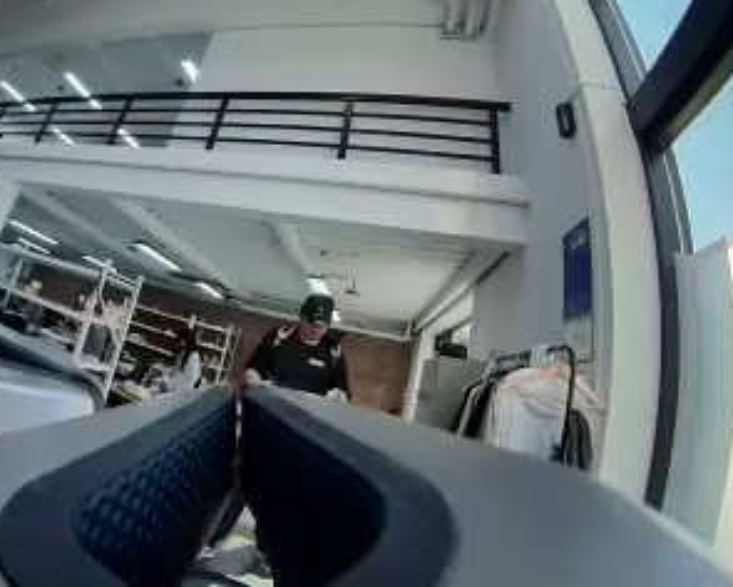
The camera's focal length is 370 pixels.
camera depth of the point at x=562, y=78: 2.35 meters
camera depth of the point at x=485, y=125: 3.57 meters
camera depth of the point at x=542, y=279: 2.63 meters
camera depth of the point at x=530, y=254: 2.90 meters
